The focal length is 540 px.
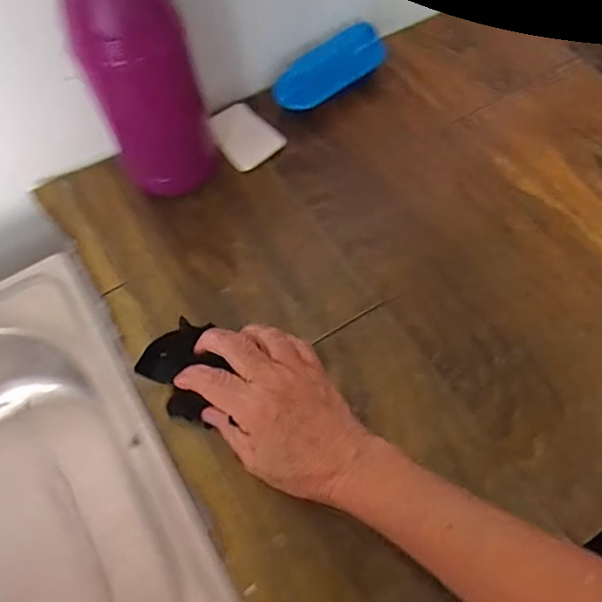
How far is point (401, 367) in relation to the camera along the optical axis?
428mm

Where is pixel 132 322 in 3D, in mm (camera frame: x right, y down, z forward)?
(-142, 18, 454)

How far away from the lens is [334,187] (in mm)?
510

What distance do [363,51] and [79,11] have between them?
28.3 centimetres

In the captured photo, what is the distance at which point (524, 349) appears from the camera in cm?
43.0

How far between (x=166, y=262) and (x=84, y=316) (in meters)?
0.082

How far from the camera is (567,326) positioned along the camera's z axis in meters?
0.436

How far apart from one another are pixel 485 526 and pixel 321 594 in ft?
0.408

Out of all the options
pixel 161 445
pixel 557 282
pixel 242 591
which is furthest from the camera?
pixel 557 282

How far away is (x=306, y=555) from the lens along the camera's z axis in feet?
1.213

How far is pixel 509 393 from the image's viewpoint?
41.6 cm

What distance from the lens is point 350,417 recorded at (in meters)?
0.378

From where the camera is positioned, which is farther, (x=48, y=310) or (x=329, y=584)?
(x=48, y=310)

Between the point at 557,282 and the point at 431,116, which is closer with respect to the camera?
the point at 557,282

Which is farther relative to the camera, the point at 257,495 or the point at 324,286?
the point at 324,286

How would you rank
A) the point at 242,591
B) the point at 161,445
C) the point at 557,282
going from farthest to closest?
the point at 557,282, the point at 161,445, the point at 242,591

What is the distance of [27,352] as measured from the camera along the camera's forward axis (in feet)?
1.654

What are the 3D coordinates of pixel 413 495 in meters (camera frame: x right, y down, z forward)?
(0.069, 0.119, 0.328)

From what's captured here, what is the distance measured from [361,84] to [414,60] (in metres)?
0.076

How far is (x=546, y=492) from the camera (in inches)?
15.08

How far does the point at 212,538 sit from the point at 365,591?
11.0 centimetres

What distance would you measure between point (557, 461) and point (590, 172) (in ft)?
0.910

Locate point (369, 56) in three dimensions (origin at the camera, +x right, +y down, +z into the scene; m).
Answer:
(0.070, -0.249, 0.548)
